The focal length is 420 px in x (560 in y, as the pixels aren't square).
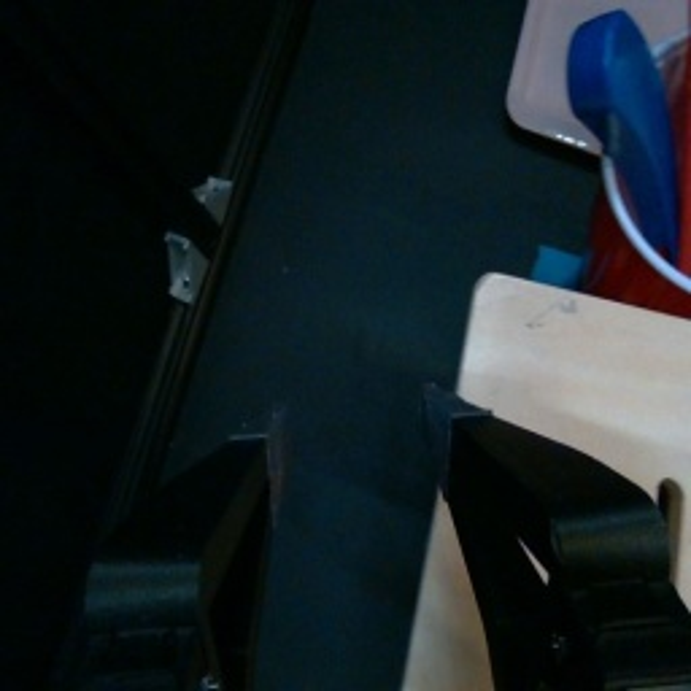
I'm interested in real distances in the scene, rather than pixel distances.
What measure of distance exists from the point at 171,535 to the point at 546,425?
15.2 cm

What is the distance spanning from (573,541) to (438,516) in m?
0.106

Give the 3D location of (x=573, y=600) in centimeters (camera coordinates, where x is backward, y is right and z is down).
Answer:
(-7.1, 3.8, 3.2)

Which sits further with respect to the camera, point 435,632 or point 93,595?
point 435,632

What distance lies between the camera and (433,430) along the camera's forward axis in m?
0.135

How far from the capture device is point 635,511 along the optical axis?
0.074m

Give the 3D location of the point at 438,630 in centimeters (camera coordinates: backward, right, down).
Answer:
(-16.6, 3.6, 8.3)

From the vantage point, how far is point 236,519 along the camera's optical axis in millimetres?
89

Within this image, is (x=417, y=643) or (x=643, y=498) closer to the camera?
(x=643, y=498)

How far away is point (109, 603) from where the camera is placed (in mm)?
69

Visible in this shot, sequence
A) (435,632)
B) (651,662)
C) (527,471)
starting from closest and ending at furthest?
(651,662) → (527,471) → (435,632)

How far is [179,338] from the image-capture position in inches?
15.31

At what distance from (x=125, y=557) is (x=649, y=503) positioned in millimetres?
92

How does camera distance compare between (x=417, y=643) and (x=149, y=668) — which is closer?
(x=149, y=668)

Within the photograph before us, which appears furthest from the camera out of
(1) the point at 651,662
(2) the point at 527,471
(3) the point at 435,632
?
(3) the point at 435,632

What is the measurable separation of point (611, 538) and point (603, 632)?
1.2cm

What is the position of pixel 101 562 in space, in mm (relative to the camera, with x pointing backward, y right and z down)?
(-71, -42, 27)

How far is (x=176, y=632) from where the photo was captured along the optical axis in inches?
2.72

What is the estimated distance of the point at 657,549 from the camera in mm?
72

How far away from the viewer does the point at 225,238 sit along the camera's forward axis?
15.61 inches

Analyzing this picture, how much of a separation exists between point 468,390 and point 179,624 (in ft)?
0.463

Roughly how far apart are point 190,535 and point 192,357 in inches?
13.12

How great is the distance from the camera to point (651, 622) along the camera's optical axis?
0.068 m
